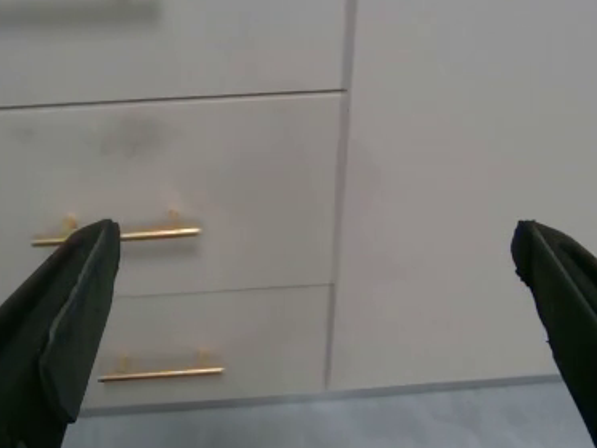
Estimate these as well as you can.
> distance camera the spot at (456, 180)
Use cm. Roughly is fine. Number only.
53
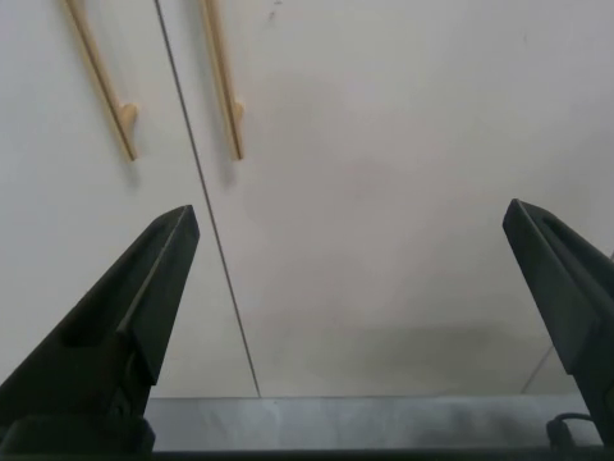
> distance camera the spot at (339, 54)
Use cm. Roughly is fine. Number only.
28
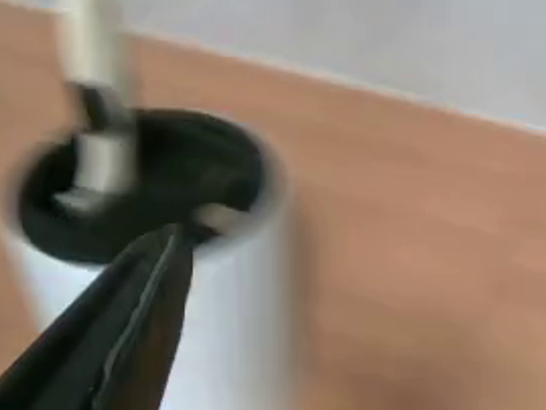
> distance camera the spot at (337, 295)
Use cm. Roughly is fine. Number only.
59
